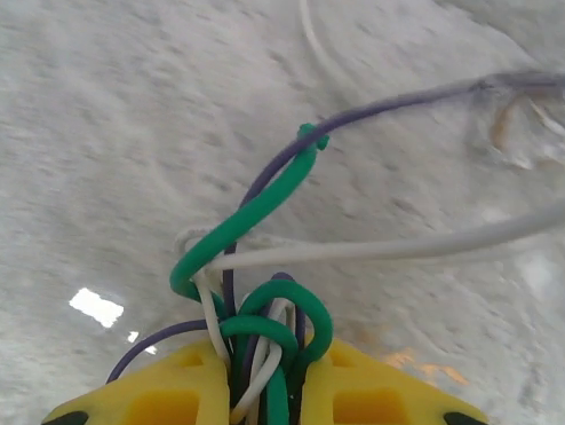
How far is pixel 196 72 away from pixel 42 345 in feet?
0.236

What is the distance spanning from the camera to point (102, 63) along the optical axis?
0.093 meters

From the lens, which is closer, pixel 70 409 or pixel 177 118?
pixel 70 409

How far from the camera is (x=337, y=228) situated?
9.9 cm

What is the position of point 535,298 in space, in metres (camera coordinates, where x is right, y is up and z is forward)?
(0.056, -0.019, 0.102)

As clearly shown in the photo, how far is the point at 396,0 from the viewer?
9.2 centimetres

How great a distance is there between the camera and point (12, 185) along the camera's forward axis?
9.6cm

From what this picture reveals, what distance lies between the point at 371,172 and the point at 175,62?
0.156 ft

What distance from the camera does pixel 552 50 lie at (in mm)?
94

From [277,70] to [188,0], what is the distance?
0.024m

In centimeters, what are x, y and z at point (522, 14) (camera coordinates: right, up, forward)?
(4.9, 4.0, 9.2)

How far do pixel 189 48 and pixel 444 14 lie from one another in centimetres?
5.3

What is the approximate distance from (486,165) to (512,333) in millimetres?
38

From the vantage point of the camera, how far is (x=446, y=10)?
92 millimetres

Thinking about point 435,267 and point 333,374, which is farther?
point 435,267

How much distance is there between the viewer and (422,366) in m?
0.104

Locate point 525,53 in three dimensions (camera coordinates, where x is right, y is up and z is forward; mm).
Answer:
(50, 33, 94)

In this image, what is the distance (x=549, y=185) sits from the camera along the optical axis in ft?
0.321

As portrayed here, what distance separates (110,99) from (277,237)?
47 millimetres

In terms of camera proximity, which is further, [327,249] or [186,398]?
[327,249]

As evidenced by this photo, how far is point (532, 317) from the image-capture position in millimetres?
103
